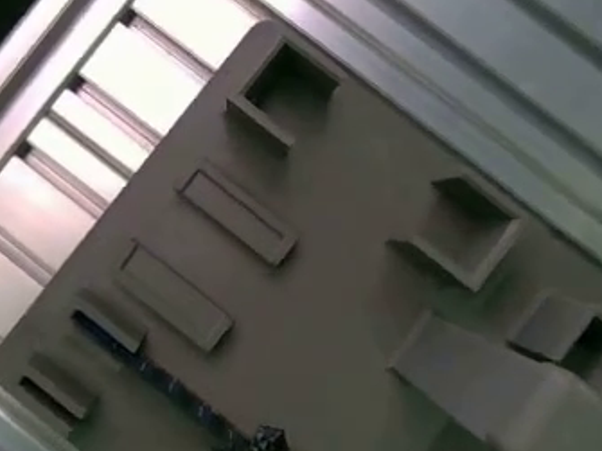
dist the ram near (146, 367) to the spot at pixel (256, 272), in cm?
I'd say 6.4 centimetres.
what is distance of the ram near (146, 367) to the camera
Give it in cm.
About 30.3 centimetres from the camera.
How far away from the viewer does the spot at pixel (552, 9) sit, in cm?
It's roughly 34.7 centimetres from the lens.
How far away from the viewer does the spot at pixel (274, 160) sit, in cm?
Roughly 32.6 centimetres from the viewpoint.
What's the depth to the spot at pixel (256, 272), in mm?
That's 324 millimetres.
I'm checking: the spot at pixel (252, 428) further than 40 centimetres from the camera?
no
